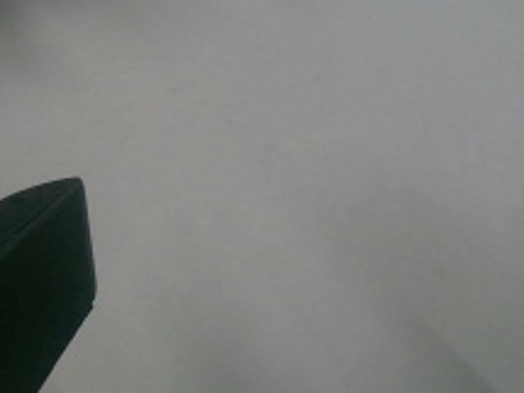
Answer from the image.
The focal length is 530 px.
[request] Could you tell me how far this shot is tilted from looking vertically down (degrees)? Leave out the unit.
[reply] 41
